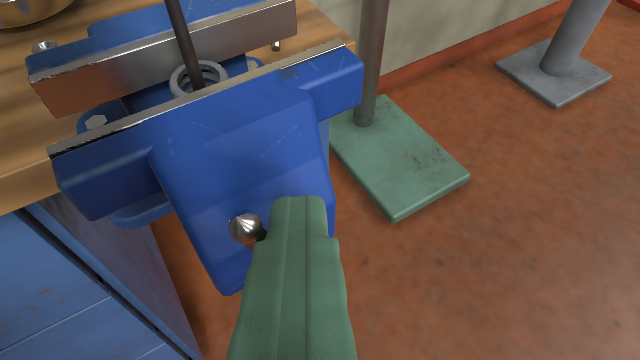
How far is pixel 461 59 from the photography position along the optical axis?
181.6 cm

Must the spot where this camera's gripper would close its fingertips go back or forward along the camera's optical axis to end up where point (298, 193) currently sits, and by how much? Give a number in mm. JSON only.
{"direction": "forward", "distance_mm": 29}

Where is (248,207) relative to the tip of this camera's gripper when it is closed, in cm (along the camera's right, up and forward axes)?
(-2.5, 0.1, 1.9)

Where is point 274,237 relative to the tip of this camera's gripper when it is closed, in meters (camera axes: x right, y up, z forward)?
(-0.006, -0.004, -0.038)

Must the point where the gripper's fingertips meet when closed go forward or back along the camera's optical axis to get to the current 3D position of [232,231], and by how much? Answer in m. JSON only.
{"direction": "back", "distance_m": 0.029}

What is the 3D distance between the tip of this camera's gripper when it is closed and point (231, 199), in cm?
3.5

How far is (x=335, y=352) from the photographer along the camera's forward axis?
0.270 feet

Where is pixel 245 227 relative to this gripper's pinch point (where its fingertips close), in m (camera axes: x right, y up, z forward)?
(-0.017, -0.002, -0.030)

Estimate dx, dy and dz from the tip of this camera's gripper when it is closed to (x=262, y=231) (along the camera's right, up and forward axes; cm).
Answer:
(-1.3, -0.5, -2.0)

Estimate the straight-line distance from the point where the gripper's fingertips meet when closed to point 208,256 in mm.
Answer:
52

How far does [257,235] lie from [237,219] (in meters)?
0.010

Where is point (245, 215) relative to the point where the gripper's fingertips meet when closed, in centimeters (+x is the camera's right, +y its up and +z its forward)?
(-1.7, 0.2, -2.8)

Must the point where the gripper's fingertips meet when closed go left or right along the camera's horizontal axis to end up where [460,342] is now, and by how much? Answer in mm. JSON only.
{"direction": "right", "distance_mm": 389}

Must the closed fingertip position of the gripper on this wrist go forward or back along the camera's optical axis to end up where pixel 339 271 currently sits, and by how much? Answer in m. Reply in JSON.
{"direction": "back", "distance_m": 0.057}

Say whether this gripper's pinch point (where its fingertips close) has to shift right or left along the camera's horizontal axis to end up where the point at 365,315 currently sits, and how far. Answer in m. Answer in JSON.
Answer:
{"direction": "right", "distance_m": 0.137}

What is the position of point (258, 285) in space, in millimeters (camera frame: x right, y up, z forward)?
(-16, -28, 105)

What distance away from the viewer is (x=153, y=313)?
66.7 centimetres

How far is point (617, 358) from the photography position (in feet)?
3.422
